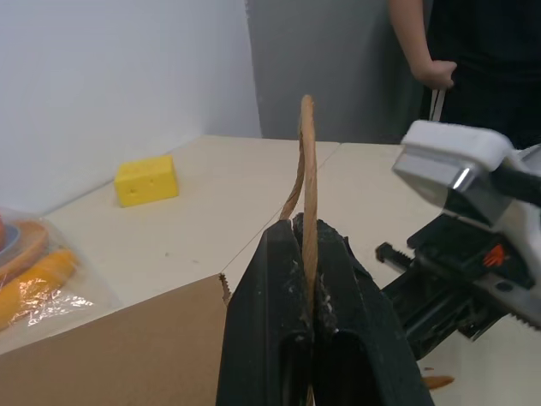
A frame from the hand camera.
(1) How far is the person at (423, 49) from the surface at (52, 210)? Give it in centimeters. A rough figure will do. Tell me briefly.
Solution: Straight line: 93 centimeters.
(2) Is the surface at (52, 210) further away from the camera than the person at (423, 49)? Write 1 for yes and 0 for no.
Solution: 0
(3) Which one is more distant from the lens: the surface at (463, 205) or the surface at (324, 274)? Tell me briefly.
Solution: The surface at (463, 205) lies farther out.
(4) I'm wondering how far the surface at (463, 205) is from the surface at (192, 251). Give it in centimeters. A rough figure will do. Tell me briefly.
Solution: Around 34 centimeters, point to point.
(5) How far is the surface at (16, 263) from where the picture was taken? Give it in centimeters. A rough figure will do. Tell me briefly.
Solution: Close to 36 centimeters.
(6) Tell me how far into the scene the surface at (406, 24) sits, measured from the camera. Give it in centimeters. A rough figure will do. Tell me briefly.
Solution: Looks like 86 centimeters.
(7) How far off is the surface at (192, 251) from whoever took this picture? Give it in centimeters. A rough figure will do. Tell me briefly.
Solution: Somewhere near 42 centimeters.
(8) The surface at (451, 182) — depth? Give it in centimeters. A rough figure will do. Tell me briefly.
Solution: 12 centimeters, roughly.
